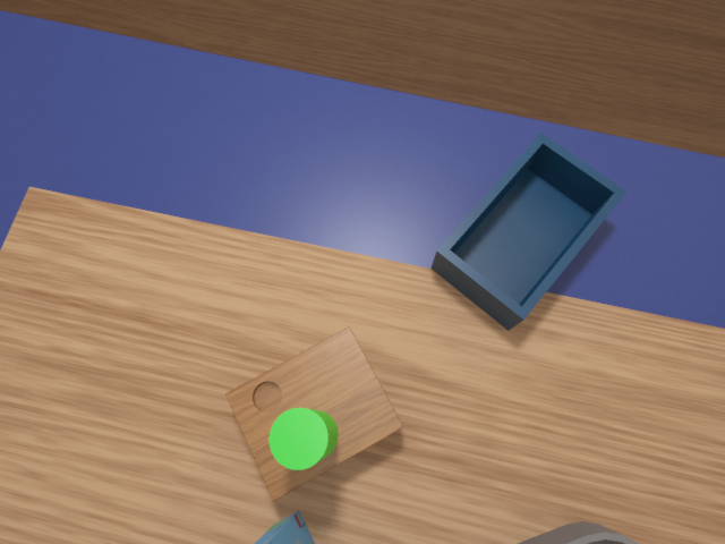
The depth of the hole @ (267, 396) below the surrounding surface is 0.5 cm.
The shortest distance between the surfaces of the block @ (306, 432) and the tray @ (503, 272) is 7.7 cm.
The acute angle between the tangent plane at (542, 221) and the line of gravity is 90°.
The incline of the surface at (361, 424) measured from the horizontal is 0°.
